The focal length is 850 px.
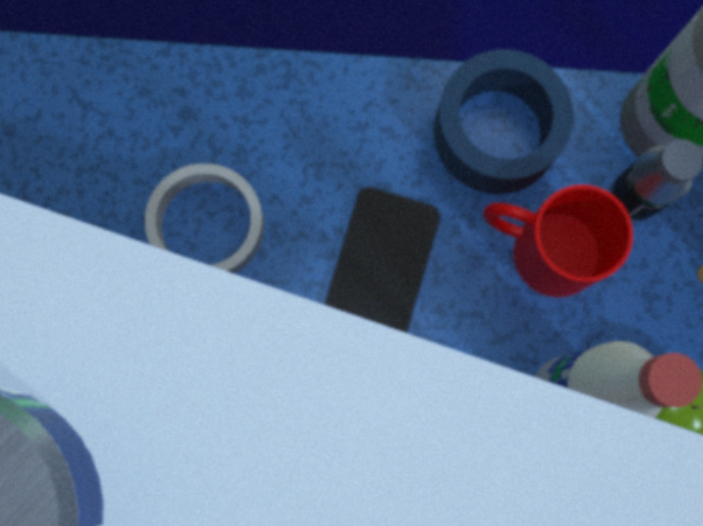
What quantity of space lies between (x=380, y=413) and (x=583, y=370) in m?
0.30

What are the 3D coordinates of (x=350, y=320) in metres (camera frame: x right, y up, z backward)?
(0.000, -0.020, -0.290)

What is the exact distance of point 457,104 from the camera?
679 mm

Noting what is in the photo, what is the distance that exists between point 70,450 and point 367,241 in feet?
1.50

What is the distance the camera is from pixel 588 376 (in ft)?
1.77

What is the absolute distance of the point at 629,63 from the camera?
1.54 m

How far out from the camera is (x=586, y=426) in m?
0.28

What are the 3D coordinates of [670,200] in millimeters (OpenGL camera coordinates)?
(243, 48, -635)

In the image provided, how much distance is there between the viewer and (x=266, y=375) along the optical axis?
0.941 ft

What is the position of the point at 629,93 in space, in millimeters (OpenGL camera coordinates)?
(239, 146, -722)

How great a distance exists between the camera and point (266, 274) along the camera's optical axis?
2.303ft

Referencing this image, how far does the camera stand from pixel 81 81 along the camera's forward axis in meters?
0.73

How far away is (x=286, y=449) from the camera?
28.2 centimetres

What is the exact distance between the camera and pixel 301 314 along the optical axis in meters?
0.29
